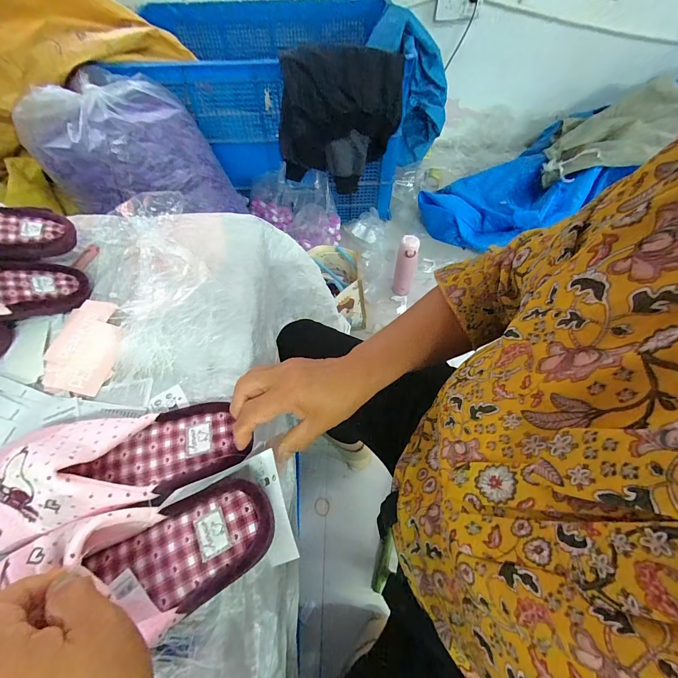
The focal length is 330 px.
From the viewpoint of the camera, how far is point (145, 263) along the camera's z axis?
18.06 inches

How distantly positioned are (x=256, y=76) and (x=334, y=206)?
43.2cm

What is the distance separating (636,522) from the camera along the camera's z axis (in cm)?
14.3

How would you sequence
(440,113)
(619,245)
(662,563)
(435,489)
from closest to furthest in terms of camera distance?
(662,563) → (619,245) → (435,489) → (440,113)

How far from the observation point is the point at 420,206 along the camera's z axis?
123.7cm

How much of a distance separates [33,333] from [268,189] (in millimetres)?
891

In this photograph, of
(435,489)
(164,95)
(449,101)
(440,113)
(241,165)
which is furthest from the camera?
(449,101)

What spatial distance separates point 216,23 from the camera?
119.1 centimetres

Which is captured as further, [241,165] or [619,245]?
[241,165]

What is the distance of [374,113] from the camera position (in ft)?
3.12

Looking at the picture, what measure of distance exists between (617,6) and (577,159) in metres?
0.64

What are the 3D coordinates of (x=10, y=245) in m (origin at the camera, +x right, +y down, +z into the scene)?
(-0.430, -0.122, 0.432)

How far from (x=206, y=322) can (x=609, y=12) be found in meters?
1.90

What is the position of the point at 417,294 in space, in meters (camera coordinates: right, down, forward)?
(0.269, -0.152, 1.127)

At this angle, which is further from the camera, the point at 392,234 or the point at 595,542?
the point at 392,234

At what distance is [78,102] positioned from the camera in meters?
0.80

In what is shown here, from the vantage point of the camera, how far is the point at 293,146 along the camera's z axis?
1.01 metres

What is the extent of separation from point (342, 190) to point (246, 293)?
0.86 meters

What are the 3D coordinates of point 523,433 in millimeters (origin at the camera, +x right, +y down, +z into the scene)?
(121, 62, 217)

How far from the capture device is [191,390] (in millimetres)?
392

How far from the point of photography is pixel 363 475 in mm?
837

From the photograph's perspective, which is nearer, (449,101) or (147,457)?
(147,457)

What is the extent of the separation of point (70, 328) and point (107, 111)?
71.0cm
